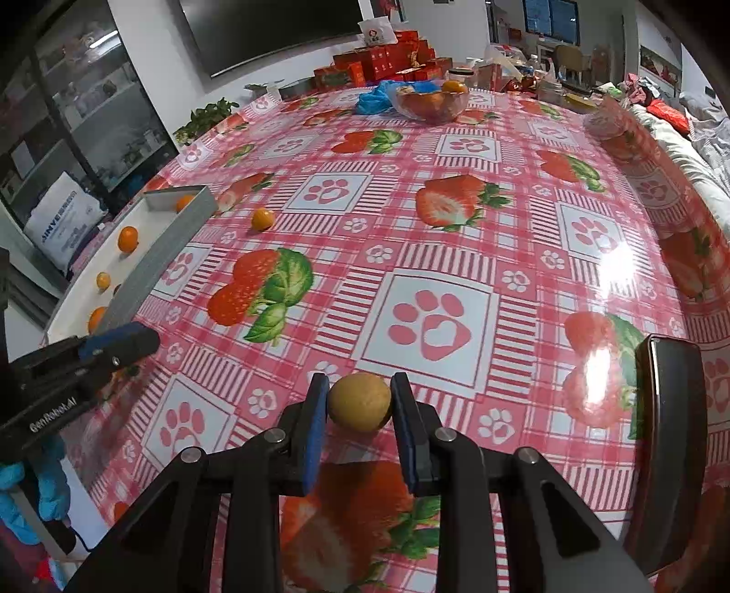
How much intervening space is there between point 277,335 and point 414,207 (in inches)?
5.89

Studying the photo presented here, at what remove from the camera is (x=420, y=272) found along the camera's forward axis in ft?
0.595

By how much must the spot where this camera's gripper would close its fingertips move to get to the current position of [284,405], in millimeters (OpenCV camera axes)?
(-43, 17, 21)

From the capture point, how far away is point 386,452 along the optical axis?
12.6 cm

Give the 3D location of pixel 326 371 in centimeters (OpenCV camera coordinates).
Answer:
(-1.8, 3.4, 15.7)

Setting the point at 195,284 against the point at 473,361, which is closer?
the point at 473,361

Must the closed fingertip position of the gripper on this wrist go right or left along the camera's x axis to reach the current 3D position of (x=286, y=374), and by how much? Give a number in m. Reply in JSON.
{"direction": "left", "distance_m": 0.044}

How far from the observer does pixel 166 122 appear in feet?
3.728

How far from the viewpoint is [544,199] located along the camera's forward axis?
20.1cm

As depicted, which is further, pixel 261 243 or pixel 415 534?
pixel 261 243

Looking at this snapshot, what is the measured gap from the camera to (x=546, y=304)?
0.149 m

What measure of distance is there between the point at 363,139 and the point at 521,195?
0.217m

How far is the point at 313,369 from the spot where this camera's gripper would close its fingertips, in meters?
0.040

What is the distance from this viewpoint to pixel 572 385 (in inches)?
4.70

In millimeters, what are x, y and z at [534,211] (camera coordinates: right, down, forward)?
(151, -85, 193)

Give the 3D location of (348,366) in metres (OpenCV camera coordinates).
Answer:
(-0.005, 0.031, 0.156)

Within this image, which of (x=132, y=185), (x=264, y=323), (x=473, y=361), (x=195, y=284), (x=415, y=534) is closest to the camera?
(x=415, y=534)

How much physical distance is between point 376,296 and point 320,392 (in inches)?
3.55

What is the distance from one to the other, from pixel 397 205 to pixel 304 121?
35.7 centimetres

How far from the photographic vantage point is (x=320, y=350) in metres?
0.166

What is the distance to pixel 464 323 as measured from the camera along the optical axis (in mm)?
155

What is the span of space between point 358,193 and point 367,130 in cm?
17.4

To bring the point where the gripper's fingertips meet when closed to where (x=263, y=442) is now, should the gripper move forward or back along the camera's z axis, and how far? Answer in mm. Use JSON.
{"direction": "back", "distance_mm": 56}

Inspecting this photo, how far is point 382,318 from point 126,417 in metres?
0.226

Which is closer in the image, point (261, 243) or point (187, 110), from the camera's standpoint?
point (261, 243)

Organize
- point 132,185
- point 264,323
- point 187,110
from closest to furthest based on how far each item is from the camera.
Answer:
1. point 264,323
2. point 132,185
3. point 187,110

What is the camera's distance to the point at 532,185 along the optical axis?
21.3 cm
